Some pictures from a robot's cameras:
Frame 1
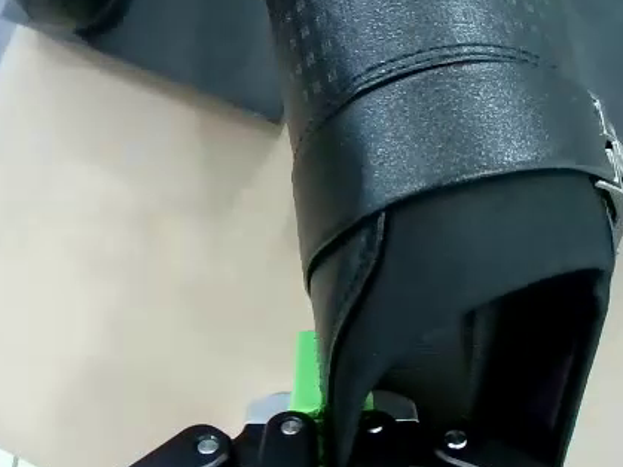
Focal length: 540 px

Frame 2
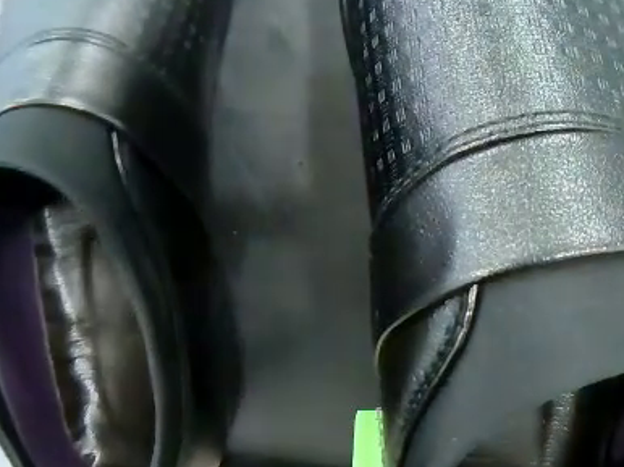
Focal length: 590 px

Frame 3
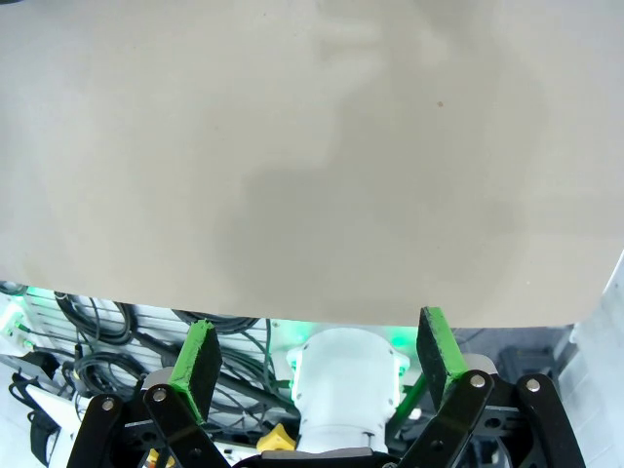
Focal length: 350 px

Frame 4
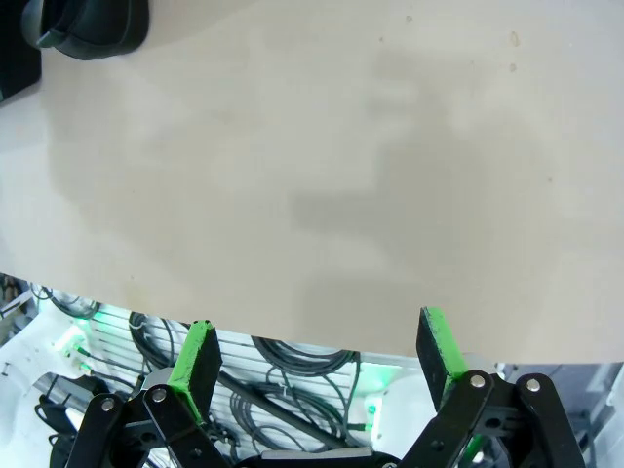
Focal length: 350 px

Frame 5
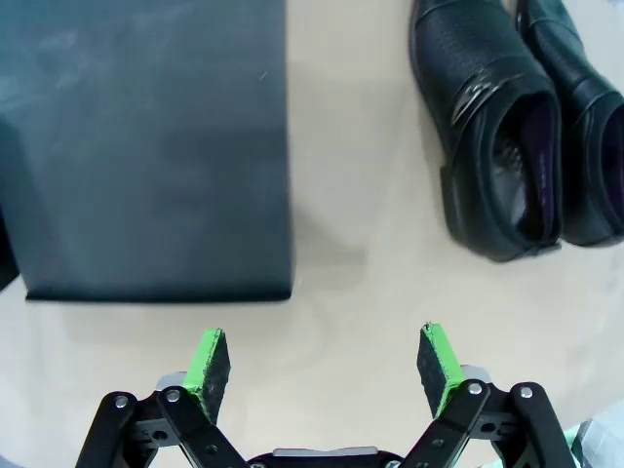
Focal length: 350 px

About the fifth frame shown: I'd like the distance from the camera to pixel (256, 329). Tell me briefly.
Around 29.0 cm.
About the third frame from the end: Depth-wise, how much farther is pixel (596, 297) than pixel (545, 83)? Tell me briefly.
Around 8.0 cm deeper.
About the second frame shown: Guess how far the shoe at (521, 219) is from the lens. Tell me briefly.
8.5 cm.
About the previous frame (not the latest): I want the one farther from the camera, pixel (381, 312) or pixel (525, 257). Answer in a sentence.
Pixel (381, 312) sits farther back.
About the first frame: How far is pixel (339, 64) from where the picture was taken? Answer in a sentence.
The camera is 9.9 cm from pixel (339, 64).
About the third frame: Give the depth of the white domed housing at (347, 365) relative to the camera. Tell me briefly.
About 45.1 cm.
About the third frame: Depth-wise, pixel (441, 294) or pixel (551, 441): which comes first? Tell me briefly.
Looks like pixel (551, 441).
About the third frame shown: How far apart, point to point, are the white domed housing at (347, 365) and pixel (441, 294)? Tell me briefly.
approx 23.2 cm
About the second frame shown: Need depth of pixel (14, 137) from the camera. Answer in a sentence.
It's about 11.8 cm away.
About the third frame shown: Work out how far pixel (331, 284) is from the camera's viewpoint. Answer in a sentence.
I'd say 26.8 cm.
